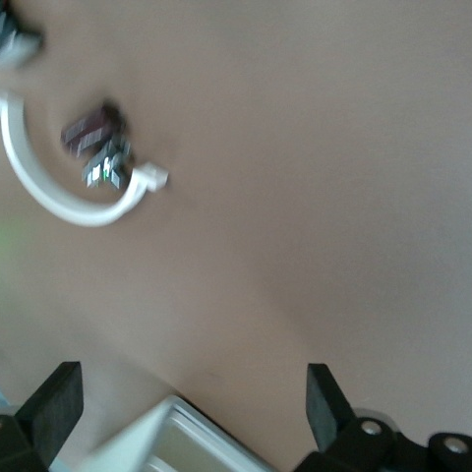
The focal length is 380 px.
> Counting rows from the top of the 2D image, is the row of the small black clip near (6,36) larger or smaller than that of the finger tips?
smaller
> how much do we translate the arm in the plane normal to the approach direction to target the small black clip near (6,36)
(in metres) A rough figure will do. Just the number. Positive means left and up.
(0.17, 0.22)
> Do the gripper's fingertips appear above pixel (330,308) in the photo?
no
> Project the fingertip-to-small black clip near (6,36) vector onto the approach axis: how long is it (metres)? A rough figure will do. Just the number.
0.18
